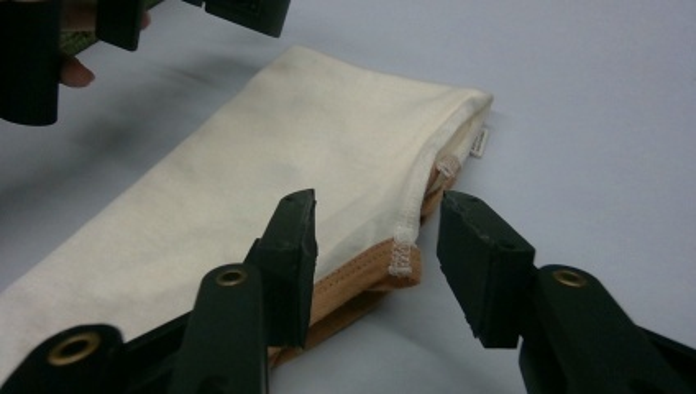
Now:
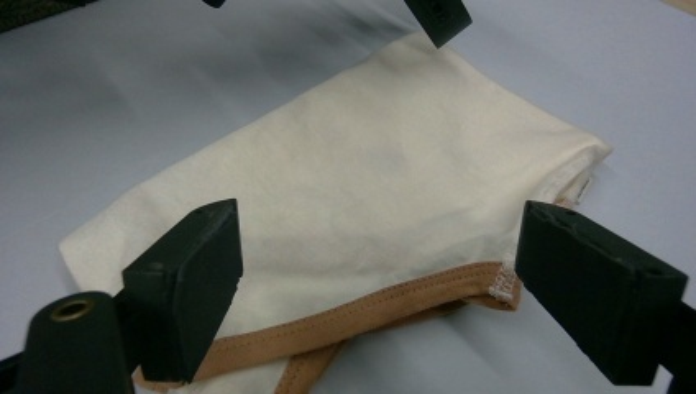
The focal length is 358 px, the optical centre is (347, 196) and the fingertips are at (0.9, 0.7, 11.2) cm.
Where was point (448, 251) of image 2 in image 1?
[342, 245]
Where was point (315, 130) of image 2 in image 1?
[201, 170]
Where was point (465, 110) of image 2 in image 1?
[347, 105]
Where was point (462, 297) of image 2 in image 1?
[366, 288]
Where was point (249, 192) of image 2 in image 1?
[136, 252]
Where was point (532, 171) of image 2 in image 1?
[420, 140]
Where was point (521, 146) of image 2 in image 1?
[405, 121]
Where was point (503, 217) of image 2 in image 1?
[396, 193]
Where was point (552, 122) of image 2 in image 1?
[430, 88]
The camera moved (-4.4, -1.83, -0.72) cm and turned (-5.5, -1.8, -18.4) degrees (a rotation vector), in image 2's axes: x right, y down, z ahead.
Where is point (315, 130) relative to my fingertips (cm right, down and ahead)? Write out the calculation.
In image 1: (201, 170)
Lens distortion: small
Corrected for the turn = (201, 170) rotated by (5.5, 1.8, 18.4) degrees = (233, 93)
Parallax in x = 233 - 315 = -82 px
Pixels from centre = 233 - 347 = -114 px
Depth = (focal length * move right - pixels from centre * move ahead) / parallax = (358 * (-4.4) - (-114) * (-0.72)) / (-82) = (-1575.2 - 82.08) / (-82) = -1657.28 / (-82) = 20.2 cm
Right of the camera = (x - centre x) * depth / focal length = (315 - 347) * 20.2 / 358 = -1.8 cm
Down from the camera = (y - centre y) * depth / focal length = (130 - 196) * 20.2 / 358 = -3.7 cm
Offset = (right, down, depth) - fingertips = (-1.8, -3.7, 20.2) - (0.9, 0.7, 11.2) = (-2.7, -4.4, 9.0) cm
Between the fingers? no
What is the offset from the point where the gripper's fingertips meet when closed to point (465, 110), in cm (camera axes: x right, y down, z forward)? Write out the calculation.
In image 1: (347, 105)
Lens distortion: small
Corrected for the turn = (347, 105) rotated by (5.5, 1.8, 18.4) degrees = (393, 74)
Parallax in x = 393 - 465 = -72 px
Pixels from centre = 393 - 347 = 46 px
Depth = (focal length * move right - pixels from centre * move ahead) / parallax = (358 * (-4.4) - 46 * (-0.72)) / (-72) = (-1575.2 - (-33.12)) / (-72) = -1542.08 / (-72) = 21.4 cm
Right of the camera = (x - centre x) * depth / focal length = (465 - 347) * 21.4 / 358 = 7.1 cm
Down from the camera = (y - centre y) * depth / focal length = (110 - 196) * 21.4 / 358 = -5.1 cm
Offset = (right, down, depth) - fingertips = (7.1, -5.1, 21.4) - (0.9, 0.7, 11.2) = (6.2, -5.8, 10.2) cm
Between the fingers? no
